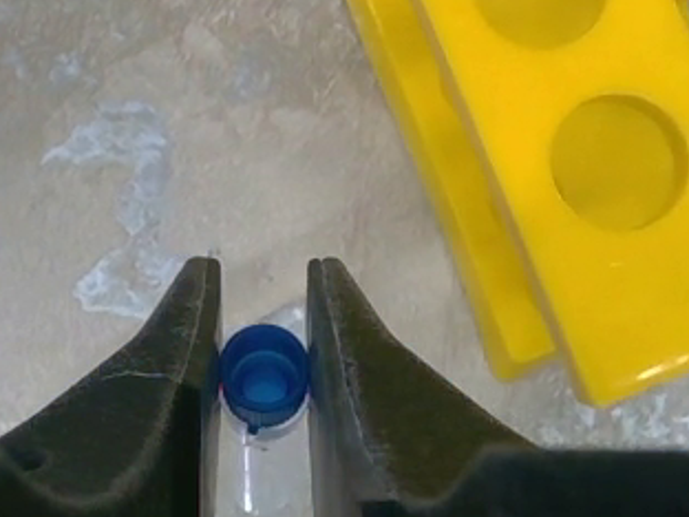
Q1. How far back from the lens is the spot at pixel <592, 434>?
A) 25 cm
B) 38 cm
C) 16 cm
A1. A)

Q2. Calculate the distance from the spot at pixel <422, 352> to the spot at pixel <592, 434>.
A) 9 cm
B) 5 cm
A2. B)

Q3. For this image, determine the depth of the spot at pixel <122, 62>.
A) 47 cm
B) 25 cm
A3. B)

